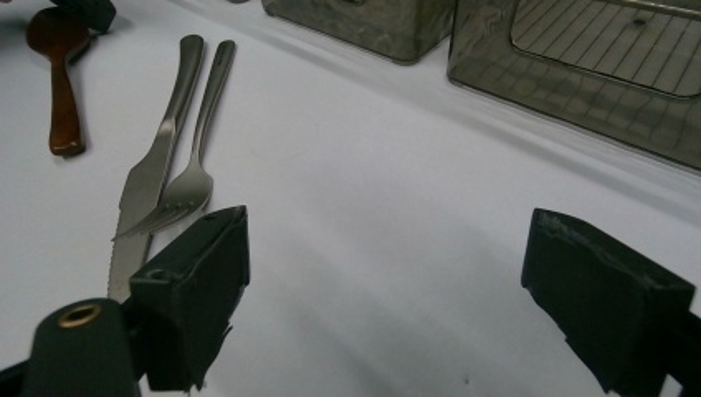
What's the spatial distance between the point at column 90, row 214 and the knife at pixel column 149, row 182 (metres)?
Looks like 0.031m.
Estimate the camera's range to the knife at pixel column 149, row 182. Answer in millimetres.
Its depth is about 179mm.
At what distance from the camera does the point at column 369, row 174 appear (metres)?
0.174m from the camera.
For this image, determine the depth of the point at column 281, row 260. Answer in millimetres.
Estimated at 149mm.
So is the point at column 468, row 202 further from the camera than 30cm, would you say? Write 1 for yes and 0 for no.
0
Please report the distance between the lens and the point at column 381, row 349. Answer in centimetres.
12.3cm or so.
